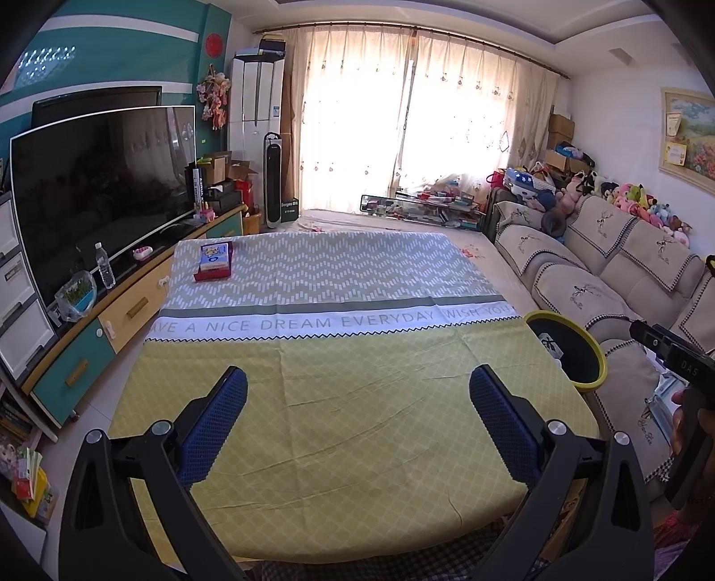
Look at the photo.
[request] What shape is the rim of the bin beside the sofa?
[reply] The bin's rim is round.
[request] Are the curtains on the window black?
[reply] No, they're cream-colored.
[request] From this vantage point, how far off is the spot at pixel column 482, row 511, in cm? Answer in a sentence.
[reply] The distance between the lens and the spot at pixel column 482, row 511 is 16.8 cm.
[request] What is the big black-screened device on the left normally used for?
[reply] It is normally used for watching shows and videos.
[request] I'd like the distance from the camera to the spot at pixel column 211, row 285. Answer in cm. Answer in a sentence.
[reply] The spot at pixel column 211, row 285 lies at roughly 42.4 cm from the camera.
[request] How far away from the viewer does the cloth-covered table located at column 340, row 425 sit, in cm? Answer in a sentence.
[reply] The distance between the camera and the cloth-covered table located at column 340, row 425 comes out to 24.7 cm.
